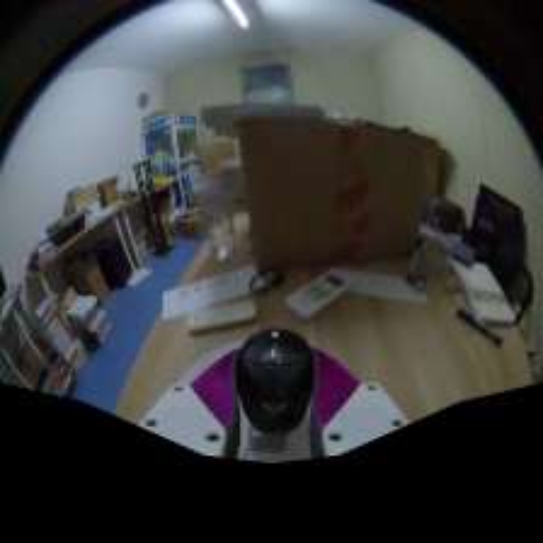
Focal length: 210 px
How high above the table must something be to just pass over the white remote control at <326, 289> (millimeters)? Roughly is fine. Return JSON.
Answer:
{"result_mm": 19}
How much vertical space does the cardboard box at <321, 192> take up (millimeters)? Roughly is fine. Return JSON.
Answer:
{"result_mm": 301}
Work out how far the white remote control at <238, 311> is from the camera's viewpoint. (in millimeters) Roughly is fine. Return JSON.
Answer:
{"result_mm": 353}
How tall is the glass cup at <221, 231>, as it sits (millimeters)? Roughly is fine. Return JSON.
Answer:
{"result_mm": 116}
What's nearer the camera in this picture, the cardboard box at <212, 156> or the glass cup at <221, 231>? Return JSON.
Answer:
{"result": "glass cup"}
